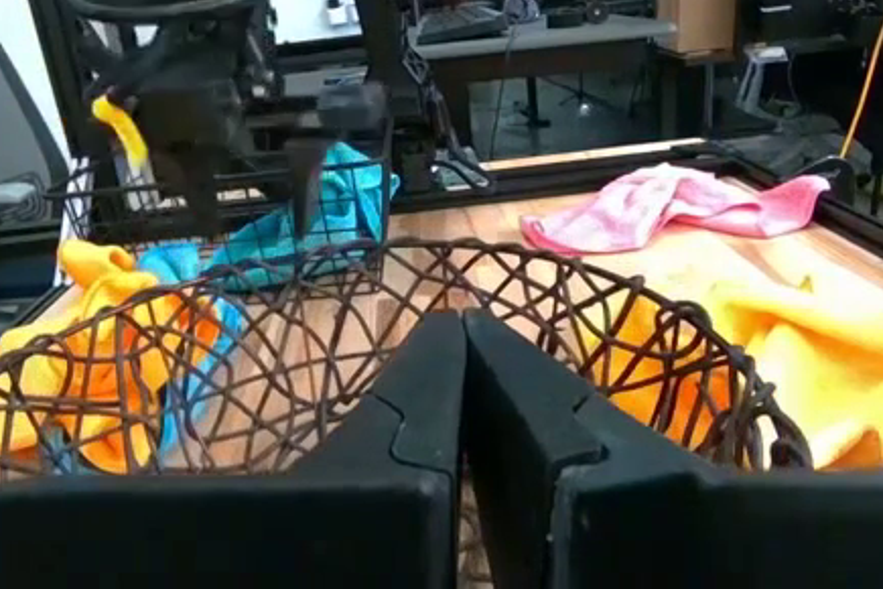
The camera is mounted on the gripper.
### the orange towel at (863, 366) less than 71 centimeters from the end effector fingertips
Yes.

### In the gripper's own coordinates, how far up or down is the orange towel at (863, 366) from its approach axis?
Down by 13.0 centimeters.

